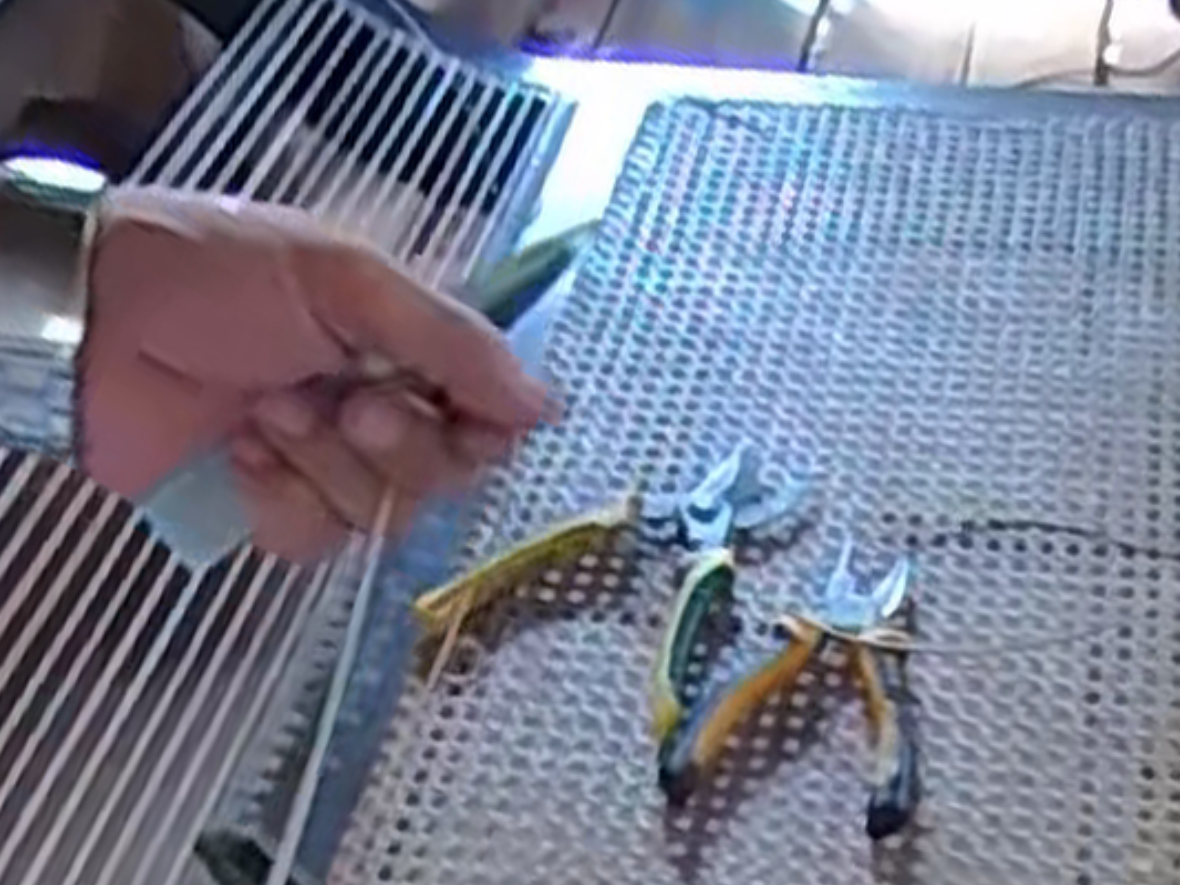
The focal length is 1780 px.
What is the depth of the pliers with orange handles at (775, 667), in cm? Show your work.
Opposite edges: (893, 563), (893, 837)
Physical span parallel to the image plane ≈ 12.0 cm
Span in pixels = 837 - 563 = 274 px
Depth = focal length × physical span / span in pixels = 1780 × 12.0 / 274 = 78.0 cm
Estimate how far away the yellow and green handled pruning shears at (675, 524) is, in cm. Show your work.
Opposite edges: (425, 673), (809, 509)
Physical span parallel to the image plane ≈ 19.6 cm
Span in pixels = √((809 - 425)² + (673 - 509)²) = 418 px
Depth = focal length × physical span / span in pixels = 1780 × 19.6 / 418 = 83.5 cm
